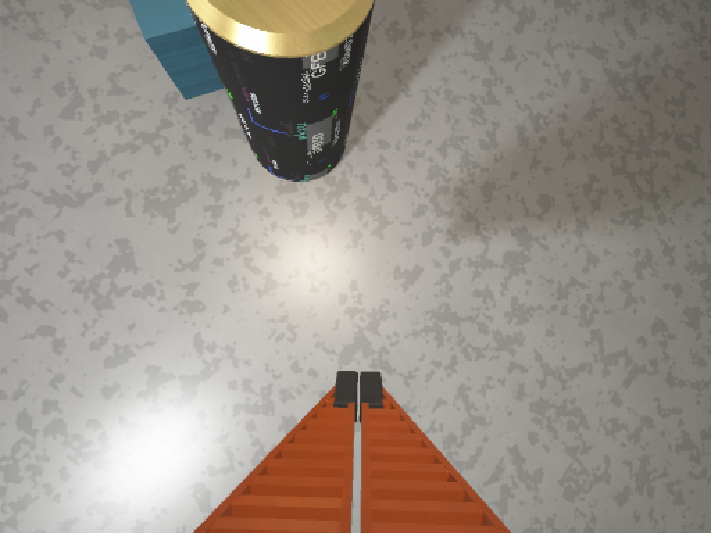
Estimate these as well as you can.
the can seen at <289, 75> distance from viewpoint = 4 in.
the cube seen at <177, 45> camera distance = 7 in.
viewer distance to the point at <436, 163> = 9 in.
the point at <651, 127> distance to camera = 10 in.
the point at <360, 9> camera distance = 4 in.
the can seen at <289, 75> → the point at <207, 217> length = 5 in.
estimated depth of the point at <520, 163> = 9 in.
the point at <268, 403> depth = 8 in.
